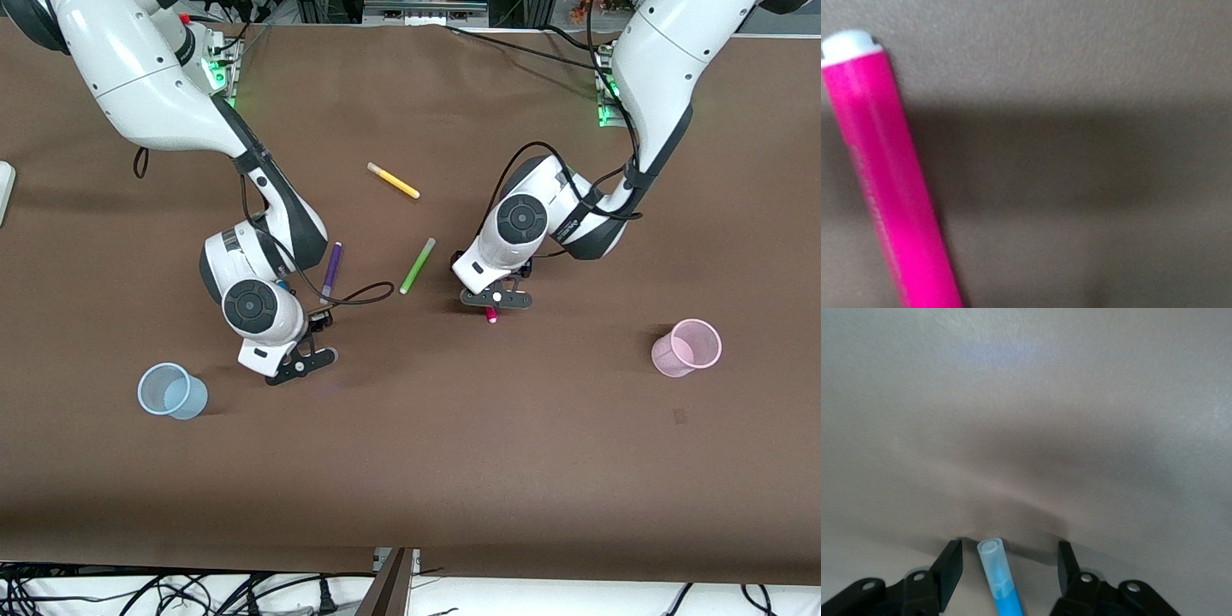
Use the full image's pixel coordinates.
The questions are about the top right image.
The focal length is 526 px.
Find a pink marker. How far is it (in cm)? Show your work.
Position in the image: (905, 255)
Endpoints: (892, 271), (947, 253)
Apparent span = √((947 - 892)² + (271 - 253)²) = 58 px
Real span ≈ 1.5 cm
Depth = focal length · real span / apparent span = 526 · 1.5 / 58 = 13.6 cm
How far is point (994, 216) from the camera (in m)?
0.15
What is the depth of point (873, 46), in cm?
12.8
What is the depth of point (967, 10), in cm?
13.0
